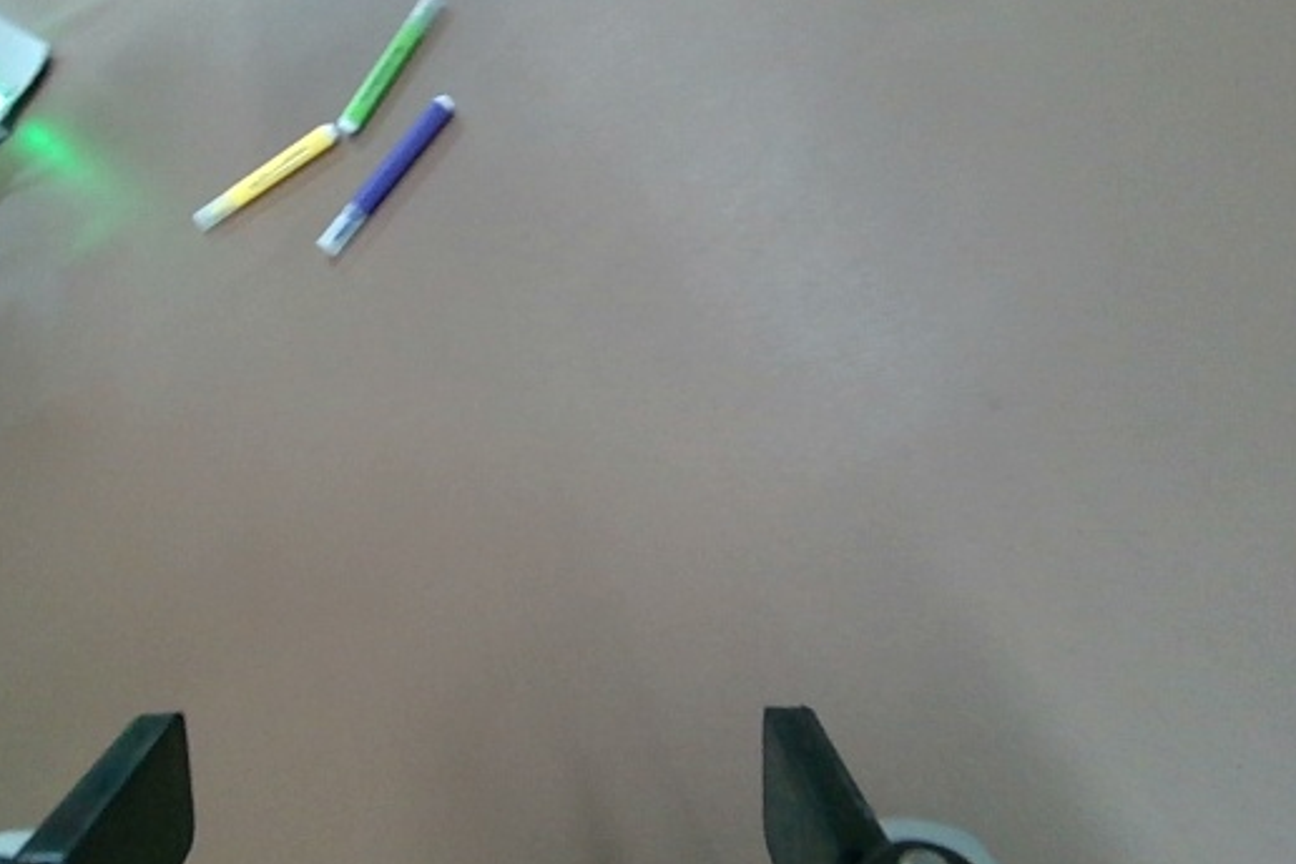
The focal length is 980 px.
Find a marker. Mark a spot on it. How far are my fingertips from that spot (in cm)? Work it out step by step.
Where the fingertips would meet: at (477, 724), depth ~ 16.4 cm
Marker: at (443, 109), depth ~ 65.7 cm
Ahead = object depth - fingertip depth = 65.7 - 16.4 = 49.3 cm
Right of the fingertips ~ -5.5 cm
Down from the fingertips ~ -23.7 cm
Distance = sqrt(ahead**2 + right**2 + down**2) = sqrt(49.3**2 + (-5.5)**2 + (-23.7)**2) = 55.0 cm
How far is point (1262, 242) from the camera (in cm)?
35.5
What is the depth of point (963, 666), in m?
0.333
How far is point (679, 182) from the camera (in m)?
0.522
